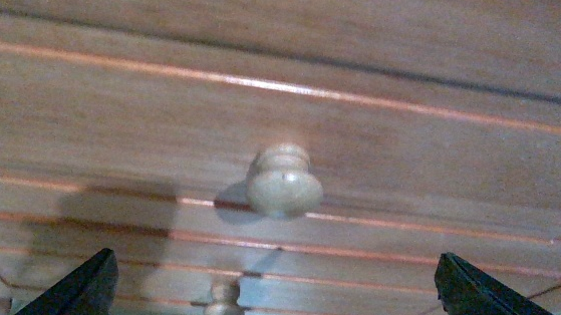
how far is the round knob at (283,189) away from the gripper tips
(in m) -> Something like 0.026 m.
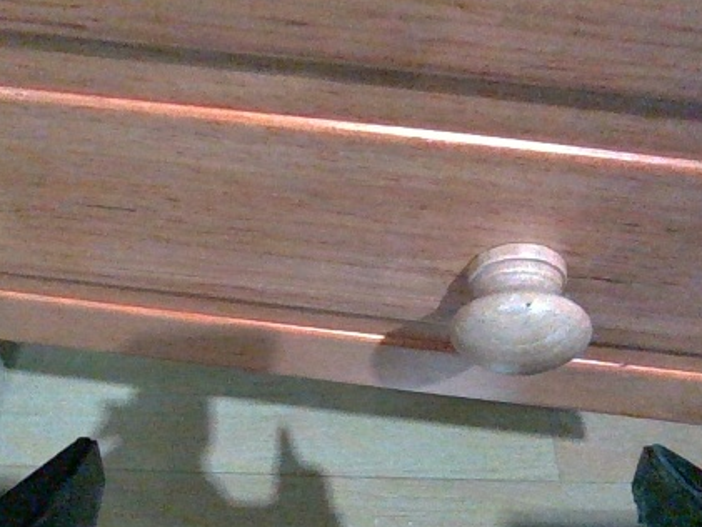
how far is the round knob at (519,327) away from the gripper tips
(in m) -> Something like 0.040 m.
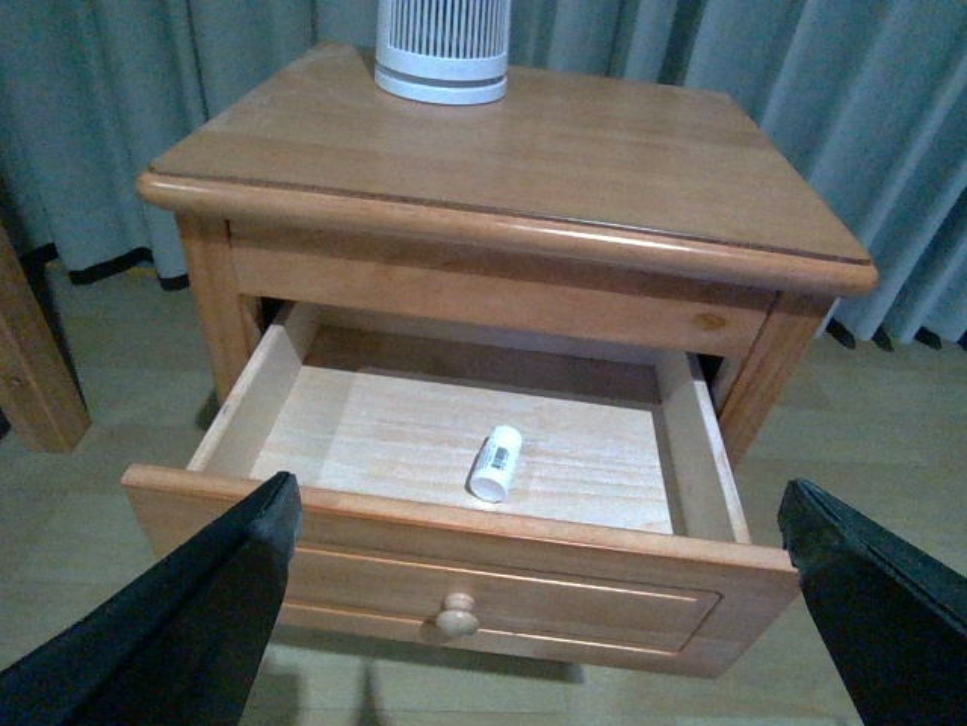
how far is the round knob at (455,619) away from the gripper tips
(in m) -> Something like 0.274 m.
